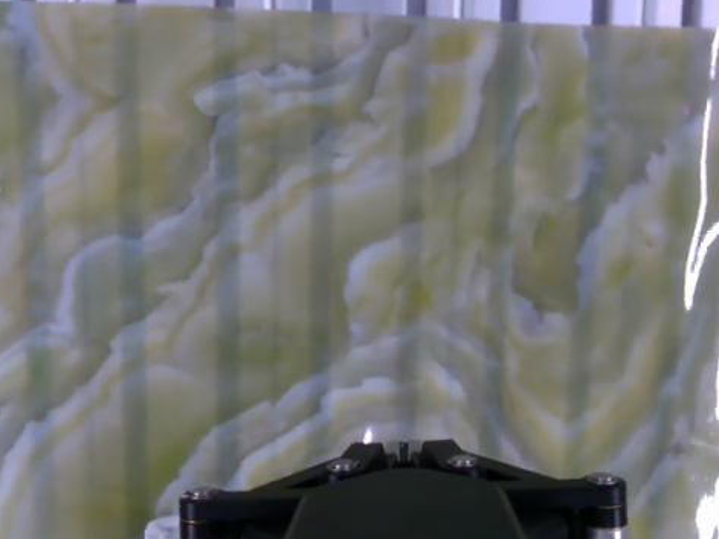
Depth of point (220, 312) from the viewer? 0.319 m
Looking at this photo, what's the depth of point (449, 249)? 0.321 m
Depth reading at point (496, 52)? 0.313 m
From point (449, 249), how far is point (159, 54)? 0.154 m
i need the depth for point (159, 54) 0.307 m
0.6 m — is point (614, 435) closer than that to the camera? yep
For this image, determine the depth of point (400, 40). 0.310 m
